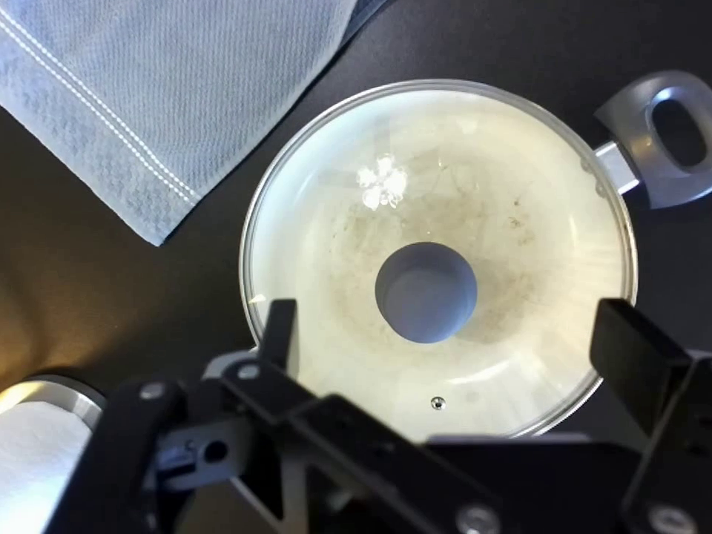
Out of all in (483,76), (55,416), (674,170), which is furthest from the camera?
(55,416)

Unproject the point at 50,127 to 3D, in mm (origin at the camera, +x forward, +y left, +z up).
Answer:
(469, 266, 122)

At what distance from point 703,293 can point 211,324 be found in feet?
1.321

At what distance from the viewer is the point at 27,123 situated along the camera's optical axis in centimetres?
47.2

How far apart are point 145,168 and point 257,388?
0.399m

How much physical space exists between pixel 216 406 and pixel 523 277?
0.360m

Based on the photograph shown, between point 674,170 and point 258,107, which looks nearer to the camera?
point 674,170

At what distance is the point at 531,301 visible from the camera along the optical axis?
435 mm

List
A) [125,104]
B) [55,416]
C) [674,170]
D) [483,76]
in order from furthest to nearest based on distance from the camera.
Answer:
[55,416] → [125,104] → [483,76] → [674,170]

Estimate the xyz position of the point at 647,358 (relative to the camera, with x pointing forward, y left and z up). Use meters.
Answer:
(0.134, -0.071, -0.022)

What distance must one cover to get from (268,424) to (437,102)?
323 mm

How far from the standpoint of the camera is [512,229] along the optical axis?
42.6 centimetres

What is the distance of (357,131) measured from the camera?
1.317 feet

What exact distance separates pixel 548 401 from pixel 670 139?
197 millimetres

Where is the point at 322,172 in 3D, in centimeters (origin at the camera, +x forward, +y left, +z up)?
(41.9, 2.6, 7.3)

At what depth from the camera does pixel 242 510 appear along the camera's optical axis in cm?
53.6

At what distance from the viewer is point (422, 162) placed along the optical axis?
0.424 metres

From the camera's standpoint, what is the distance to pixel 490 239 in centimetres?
43.1

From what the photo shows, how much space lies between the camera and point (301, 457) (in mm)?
91

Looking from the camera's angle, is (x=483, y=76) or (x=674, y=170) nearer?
(x=674, y=170)

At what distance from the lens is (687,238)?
1.348 feet

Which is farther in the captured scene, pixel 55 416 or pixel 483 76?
pixel 55 416

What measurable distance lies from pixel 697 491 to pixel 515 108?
1.020ft
